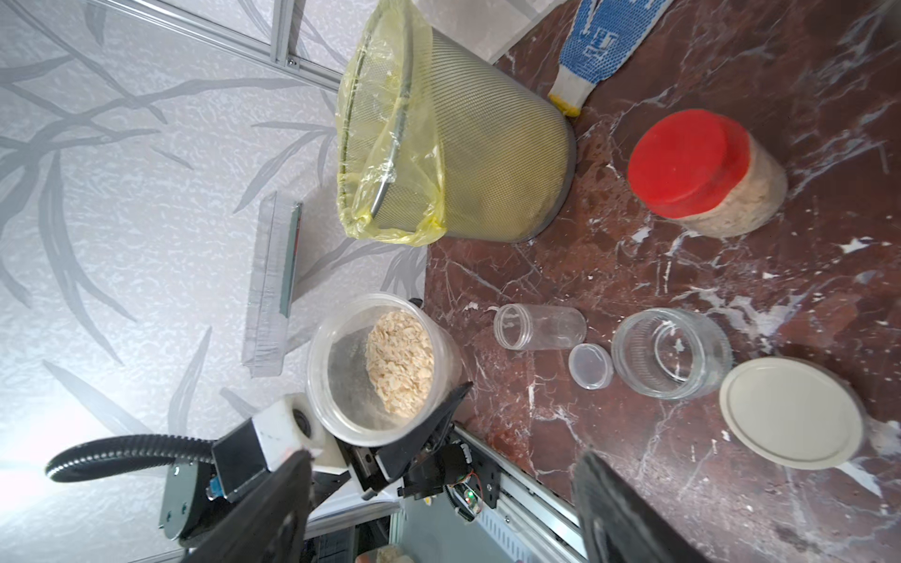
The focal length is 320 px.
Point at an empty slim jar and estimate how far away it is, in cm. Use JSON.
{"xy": [539, 326], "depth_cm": 38.0}
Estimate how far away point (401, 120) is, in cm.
30.0
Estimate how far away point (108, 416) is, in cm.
60.6
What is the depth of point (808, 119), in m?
0.267
